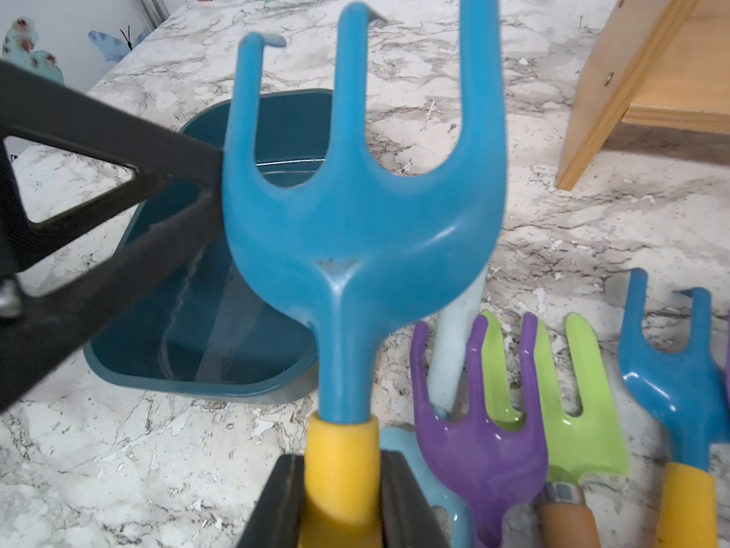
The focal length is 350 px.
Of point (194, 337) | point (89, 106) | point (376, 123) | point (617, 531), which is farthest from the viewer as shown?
point (376, 123)

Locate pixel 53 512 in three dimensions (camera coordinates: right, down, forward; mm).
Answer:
(-206, 147, 213)

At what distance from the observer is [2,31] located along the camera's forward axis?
0.433 meters

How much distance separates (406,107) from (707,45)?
0.218 metres

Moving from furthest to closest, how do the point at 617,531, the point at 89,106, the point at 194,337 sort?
the point at 194,337
the point at 617,531
the point at 89,106

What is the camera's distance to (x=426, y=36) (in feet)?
1.449

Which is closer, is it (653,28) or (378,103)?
(653,28)

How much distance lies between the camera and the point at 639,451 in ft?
0.676

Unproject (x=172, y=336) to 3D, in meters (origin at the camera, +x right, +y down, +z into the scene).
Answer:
(-0.150, 0.045, 0.261)

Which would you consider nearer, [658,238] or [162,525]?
[162,525]

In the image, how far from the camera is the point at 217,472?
0.711ft

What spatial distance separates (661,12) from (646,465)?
0.720 ft

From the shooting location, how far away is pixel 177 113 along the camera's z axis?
1.416ft

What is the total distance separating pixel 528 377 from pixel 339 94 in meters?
0.192

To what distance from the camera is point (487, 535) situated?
17.7 cm

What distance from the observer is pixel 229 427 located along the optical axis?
0.230 m

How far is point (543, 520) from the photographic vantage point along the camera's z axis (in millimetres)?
186

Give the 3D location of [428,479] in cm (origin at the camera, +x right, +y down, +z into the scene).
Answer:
(3.3, 10.3, 19.6)

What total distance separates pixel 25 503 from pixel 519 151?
452 mm

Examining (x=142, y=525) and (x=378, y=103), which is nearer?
(x=142, y=525)

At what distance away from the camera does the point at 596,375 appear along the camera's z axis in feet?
0.725

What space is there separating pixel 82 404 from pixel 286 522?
27.3cm

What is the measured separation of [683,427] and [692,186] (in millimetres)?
182
